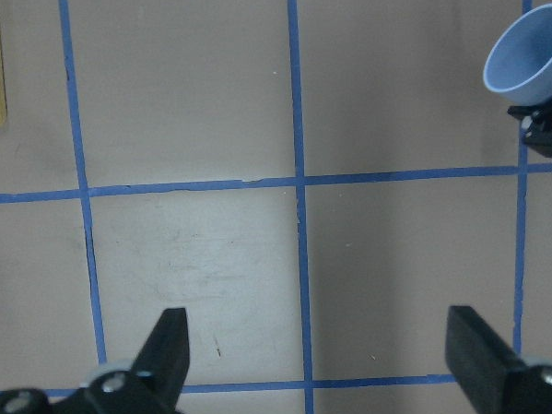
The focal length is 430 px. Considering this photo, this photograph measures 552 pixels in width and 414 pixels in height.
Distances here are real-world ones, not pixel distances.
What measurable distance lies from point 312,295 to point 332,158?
15.4 centimetres

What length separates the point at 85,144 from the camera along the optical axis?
0.470 metres

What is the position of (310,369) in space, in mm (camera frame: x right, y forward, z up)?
(39, 495, -187)

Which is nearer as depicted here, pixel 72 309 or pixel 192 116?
pixel 192 116

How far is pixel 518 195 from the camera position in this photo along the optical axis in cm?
45.8

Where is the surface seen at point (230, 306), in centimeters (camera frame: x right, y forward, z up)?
(-5.1, 48.8, -11.3)

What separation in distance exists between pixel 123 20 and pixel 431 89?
0.328 m

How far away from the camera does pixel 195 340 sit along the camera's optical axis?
495 millimetres

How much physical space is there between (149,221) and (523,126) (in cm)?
37.3

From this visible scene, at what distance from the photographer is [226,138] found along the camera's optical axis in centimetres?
46.3

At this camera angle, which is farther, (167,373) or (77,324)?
(77,324)

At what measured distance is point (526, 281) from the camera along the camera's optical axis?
0.471 m

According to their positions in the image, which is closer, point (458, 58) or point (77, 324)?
point (458, 58)

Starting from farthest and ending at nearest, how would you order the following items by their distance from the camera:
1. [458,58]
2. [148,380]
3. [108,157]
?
[108,157] > [458,58] > [148,380]

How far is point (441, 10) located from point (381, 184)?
0.187 metres

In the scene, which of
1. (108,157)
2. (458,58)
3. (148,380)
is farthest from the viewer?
(108,157)

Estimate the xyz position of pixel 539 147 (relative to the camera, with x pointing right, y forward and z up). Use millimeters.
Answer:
(204, 328, 46)

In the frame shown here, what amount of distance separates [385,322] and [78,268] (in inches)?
13.81

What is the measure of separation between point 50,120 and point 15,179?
0.077m

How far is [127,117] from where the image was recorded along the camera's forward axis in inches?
18.27

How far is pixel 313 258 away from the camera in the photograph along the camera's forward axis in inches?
18.76

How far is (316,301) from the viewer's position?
1.585ft

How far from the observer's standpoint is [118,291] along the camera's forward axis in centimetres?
49.1
